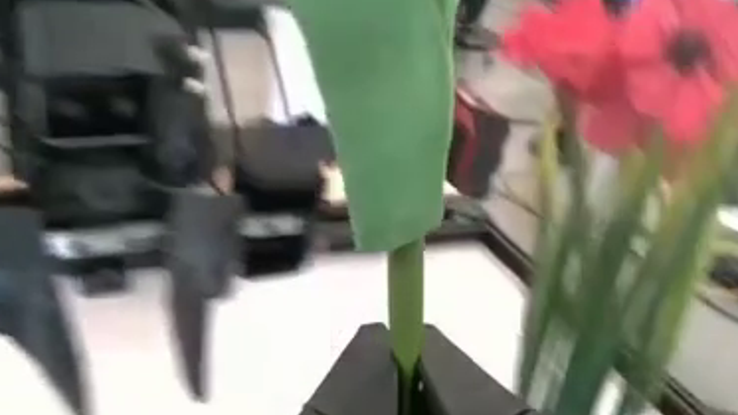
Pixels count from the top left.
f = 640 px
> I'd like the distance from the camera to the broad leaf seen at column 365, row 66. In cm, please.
It's about 8.2 cm away.
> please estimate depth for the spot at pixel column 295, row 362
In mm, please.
It's roughly 507 mm from the lens.
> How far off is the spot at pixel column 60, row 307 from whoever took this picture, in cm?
It's roughly 21.5 cm from the lens.
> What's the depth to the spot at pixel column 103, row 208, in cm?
The spot at pixel column 103, row 208 sits about 24.3 cm away.
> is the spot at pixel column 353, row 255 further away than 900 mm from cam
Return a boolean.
False
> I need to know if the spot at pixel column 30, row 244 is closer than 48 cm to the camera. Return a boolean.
True
